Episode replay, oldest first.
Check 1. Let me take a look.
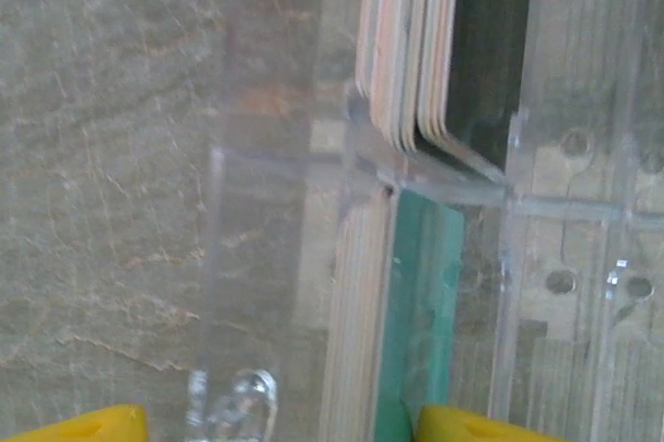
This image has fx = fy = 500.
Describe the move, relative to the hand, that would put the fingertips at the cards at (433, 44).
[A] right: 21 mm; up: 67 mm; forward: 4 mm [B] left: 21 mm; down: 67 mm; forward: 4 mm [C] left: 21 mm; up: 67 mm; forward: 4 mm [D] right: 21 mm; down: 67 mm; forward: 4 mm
[A] right: 21 mm; up: 67 mm; forward: 4 mm

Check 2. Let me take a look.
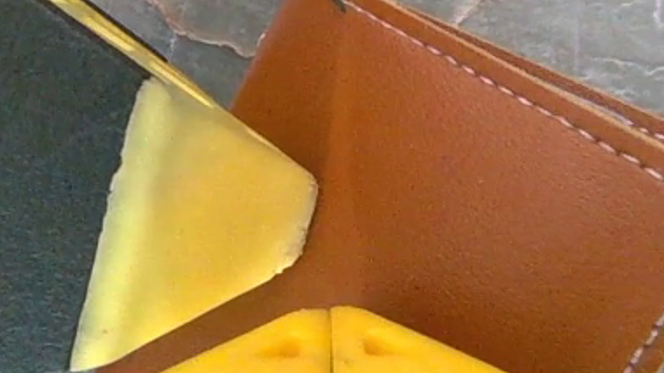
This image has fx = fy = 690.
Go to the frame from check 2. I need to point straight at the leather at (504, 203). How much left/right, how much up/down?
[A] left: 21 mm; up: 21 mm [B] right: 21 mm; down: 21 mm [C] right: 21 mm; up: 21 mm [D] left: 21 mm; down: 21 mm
[C] right: 21 mm; up: 21 mm

